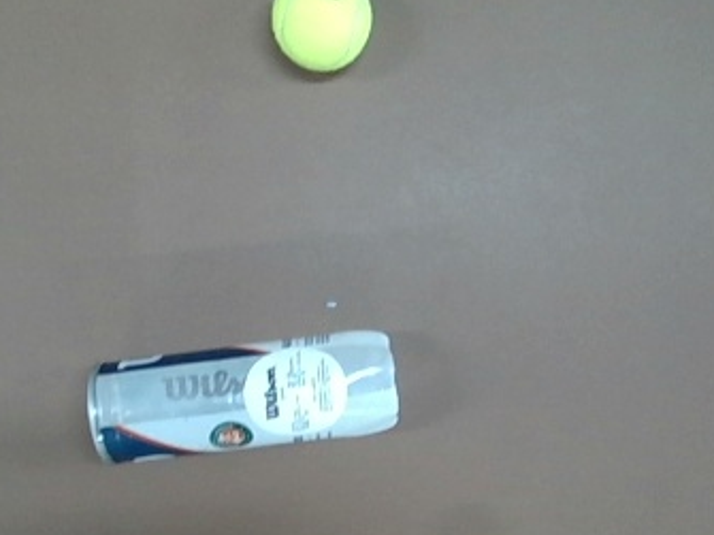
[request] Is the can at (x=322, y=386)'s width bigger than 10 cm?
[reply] No.
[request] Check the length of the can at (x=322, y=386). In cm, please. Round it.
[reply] 21 cm.
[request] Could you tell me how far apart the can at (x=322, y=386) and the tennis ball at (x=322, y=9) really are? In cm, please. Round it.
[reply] 25 cm.
